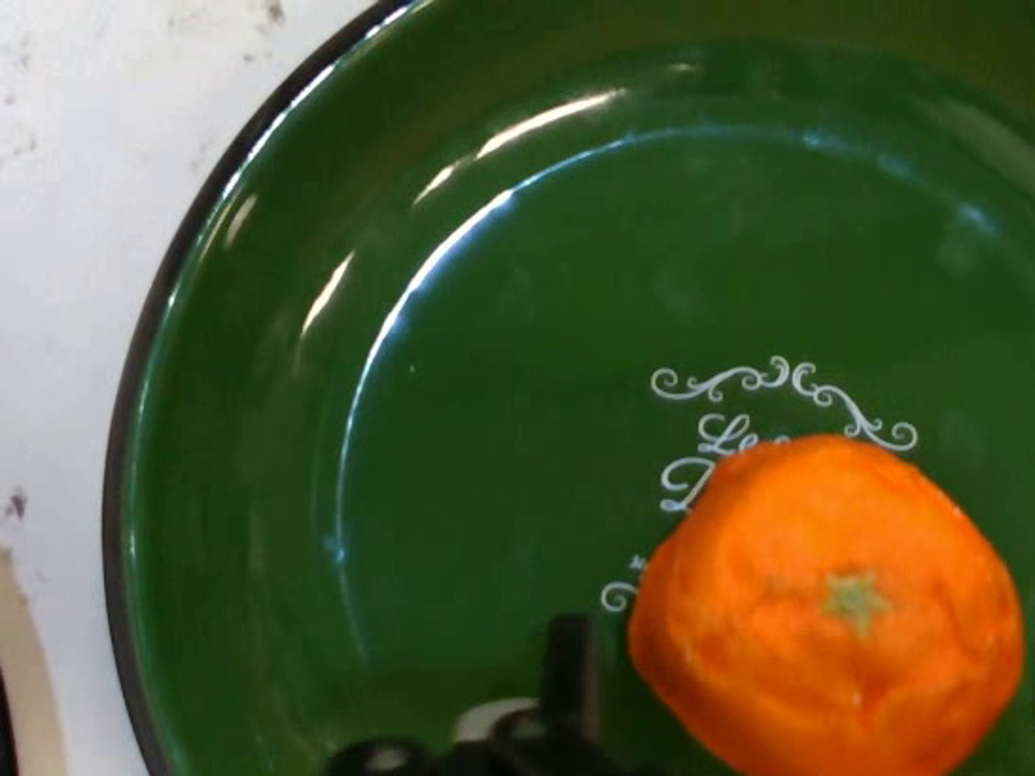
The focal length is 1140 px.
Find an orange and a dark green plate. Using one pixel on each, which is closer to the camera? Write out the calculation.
Orange: at (827, 621), depth ≈ 18.0 cm
Dark green plate: at (456, 362), depth ≈ 23.3 cm
Comparison: 18.0 < 23.3
Closer: orange
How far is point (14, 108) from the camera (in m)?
0.242
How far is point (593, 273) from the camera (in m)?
0.236
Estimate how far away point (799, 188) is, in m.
0.239
